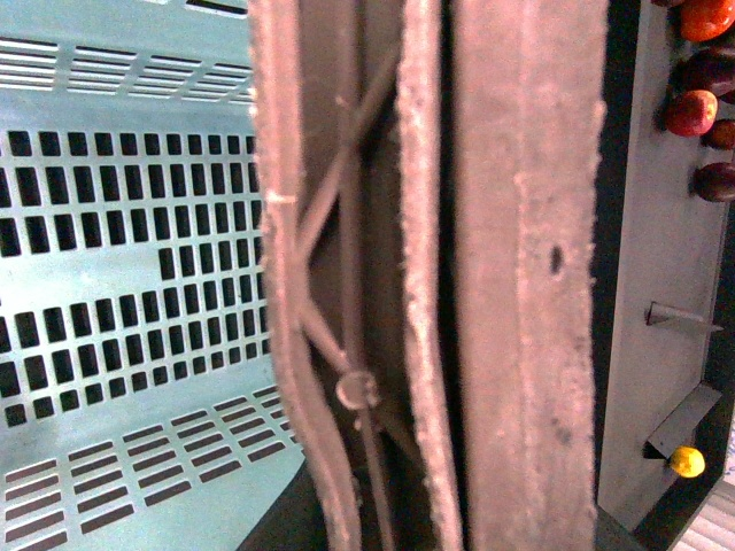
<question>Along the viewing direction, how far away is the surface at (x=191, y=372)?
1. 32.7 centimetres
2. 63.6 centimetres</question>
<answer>1</answer>
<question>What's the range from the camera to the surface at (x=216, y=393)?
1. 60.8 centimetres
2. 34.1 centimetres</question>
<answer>2</answer>
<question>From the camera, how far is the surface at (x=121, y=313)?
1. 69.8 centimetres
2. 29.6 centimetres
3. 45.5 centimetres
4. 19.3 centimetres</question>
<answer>2</answer>
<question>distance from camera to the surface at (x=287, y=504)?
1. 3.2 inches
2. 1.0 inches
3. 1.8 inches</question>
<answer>1</answer>
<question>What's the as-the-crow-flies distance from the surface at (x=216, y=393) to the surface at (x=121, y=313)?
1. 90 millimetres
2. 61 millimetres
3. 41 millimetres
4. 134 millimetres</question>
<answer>1</answer>
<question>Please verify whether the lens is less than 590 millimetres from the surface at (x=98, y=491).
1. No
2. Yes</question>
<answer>2</answer>
